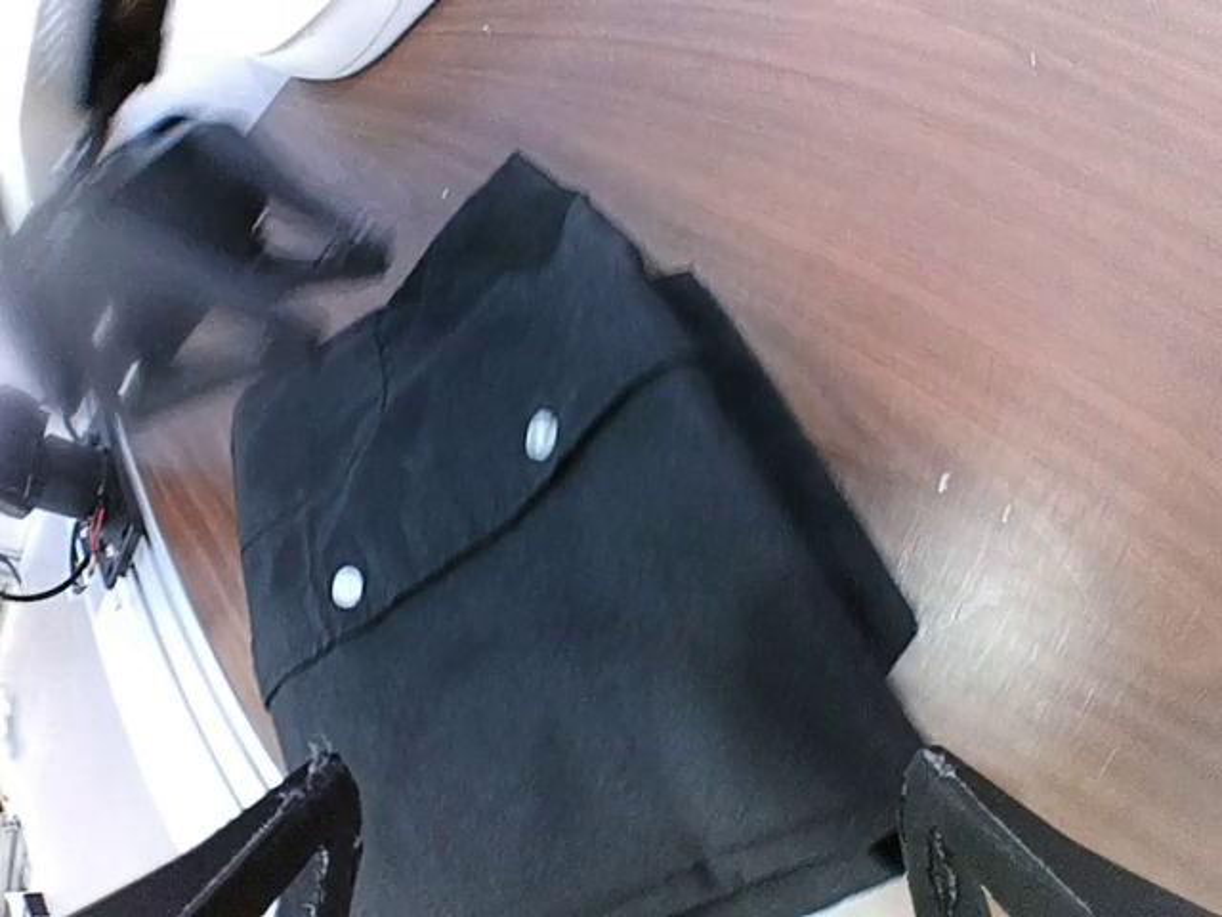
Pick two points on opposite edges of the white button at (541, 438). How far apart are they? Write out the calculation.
Actual span ≈ 1.6 cm
Edges: (541, 409), (541, 461)
Apparent span = 461 - 409 = 52 px
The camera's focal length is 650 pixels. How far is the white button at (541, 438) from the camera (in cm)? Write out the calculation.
Distance = focal length × actual span / apparent span = 650 × 1.6 / 52 = 20.0 cm
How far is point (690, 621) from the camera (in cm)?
16.2
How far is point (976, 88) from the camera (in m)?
0.21
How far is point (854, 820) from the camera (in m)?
0.14
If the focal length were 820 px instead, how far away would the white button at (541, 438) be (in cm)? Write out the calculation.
Distance = focal length × actual span / apparent span = 820 × 1.6 / 52 = 25.2 cm
